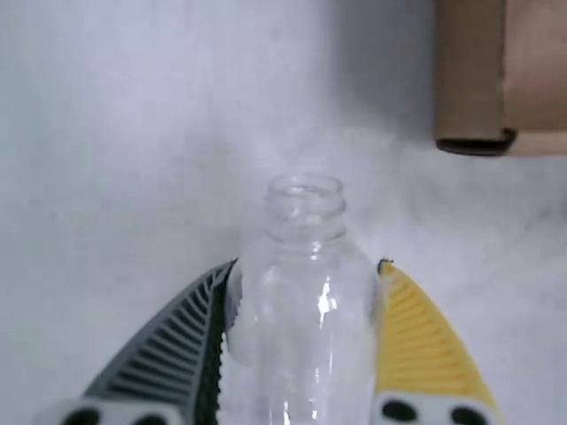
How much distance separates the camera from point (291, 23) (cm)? ~15.1 centimeters
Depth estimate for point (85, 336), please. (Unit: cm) ~17.8 centimeters
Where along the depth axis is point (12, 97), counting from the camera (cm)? ~16.6 centimeters
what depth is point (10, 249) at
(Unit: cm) ~17.5 centimeters
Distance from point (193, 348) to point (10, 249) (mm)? ~116 millimeters
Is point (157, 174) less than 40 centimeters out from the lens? Yes
